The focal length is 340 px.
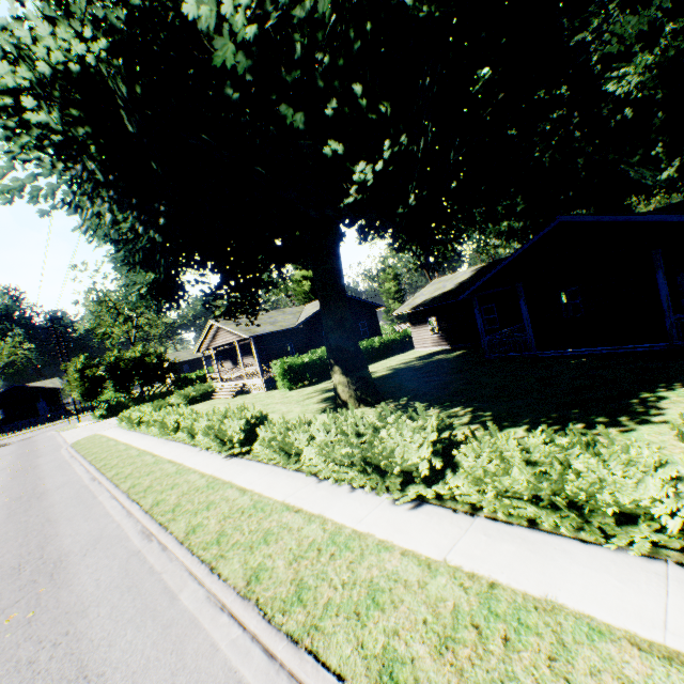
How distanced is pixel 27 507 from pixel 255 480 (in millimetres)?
9386

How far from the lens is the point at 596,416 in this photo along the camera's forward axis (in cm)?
828

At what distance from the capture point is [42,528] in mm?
9656

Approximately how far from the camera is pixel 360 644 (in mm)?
3752

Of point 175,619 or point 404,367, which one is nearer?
point 175,619

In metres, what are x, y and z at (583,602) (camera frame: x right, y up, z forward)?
(2.56, -2.77, 3.64)

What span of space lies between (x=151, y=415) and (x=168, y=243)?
1307 cm

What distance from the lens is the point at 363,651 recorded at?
12.0 ft

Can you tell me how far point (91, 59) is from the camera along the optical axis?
7.25 m

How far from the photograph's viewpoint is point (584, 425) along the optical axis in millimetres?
7938

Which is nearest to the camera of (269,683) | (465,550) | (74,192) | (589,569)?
(269,683)

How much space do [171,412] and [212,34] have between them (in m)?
15.2

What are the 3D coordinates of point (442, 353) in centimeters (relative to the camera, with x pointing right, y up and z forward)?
(731, -81, 2475)

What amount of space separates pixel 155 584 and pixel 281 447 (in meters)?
4.40

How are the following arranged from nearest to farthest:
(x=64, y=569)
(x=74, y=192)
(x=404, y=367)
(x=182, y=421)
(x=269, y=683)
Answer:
(x=269, y=683) → (x=64, y=569) → (x=74, y=192) → (x=182, y=421) → (x=404, y=367)

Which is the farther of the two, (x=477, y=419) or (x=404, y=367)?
(x=404, y=367)

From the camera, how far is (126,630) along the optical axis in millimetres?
4973

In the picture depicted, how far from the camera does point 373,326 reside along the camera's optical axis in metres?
36.0

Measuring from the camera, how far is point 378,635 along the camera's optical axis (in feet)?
12.5

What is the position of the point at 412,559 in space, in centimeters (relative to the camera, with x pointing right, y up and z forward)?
(99, -309, 485)

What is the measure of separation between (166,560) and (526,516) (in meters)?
6.50

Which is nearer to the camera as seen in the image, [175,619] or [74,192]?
[175,619]

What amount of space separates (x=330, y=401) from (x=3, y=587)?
40.6 feet
